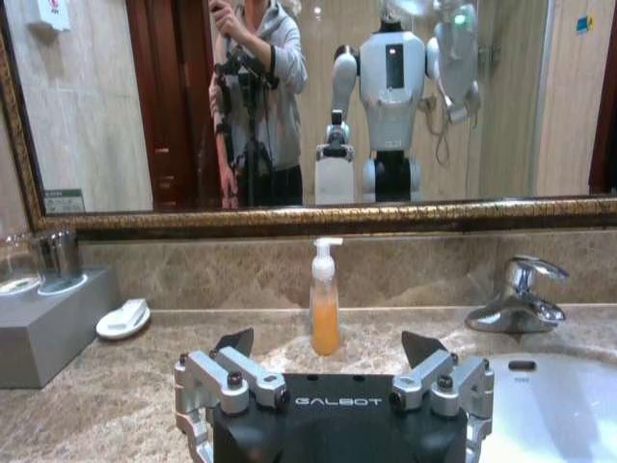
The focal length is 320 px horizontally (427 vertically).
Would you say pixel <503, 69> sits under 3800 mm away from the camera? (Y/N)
Y
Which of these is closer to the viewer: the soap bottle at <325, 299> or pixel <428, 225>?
the soap bottle at <325, 299>
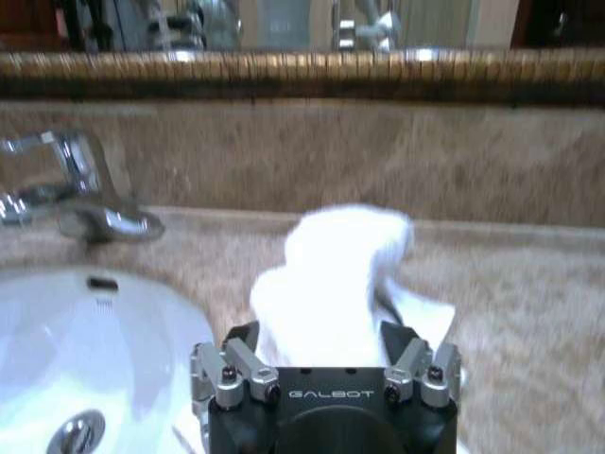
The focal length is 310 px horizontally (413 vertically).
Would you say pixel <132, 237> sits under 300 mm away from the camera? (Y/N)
N
